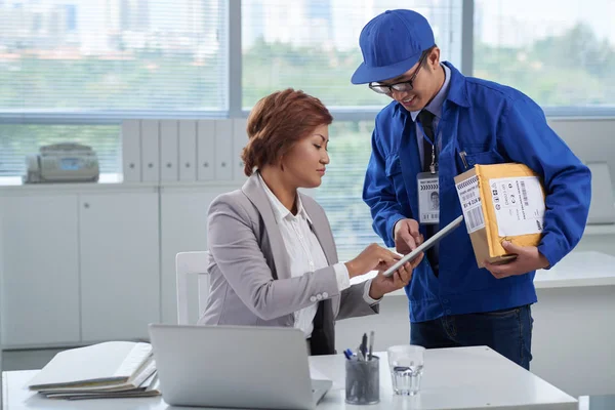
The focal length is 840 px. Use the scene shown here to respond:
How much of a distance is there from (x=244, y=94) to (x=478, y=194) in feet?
11.6

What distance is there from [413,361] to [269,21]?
3893 millimetres

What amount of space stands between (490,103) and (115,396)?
45.2 inches

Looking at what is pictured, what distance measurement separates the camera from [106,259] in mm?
4449

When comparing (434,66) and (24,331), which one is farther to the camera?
(24,331)

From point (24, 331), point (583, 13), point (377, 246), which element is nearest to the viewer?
point (377, 246)

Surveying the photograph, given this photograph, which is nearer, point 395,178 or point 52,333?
point 395,178

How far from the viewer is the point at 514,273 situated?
77.8 inches

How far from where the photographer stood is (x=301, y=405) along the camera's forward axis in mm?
1551

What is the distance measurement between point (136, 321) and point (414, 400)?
3.08 m

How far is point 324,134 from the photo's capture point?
2098 mm

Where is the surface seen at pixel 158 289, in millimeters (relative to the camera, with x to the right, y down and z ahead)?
(-802, 455, 4496)

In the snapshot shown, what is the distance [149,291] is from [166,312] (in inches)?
5.8

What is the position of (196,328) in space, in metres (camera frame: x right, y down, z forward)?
(-0.20, 0.22, 1.50)

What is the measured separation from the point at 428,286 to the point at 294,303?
45 centimetres

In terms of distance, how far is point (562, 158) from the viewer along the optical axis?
2.03 meters

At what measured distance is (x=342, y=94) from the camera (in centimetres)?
543

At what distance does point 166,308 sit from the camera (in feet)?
14.8

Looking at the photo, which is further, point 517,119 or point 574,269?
point 574,269

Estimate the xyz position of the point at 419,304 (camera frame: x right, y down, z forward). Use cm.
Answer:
(30, 27, 222)

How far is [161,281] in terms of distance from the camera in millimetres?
4488

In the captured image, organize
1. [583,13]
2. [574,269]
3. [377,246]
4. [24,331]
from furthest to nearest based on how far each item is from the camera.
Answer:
1. [583,13]
2. [24,331]
3. [574,269]
4. [377,246]

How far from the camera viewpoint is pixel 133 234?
446 cm
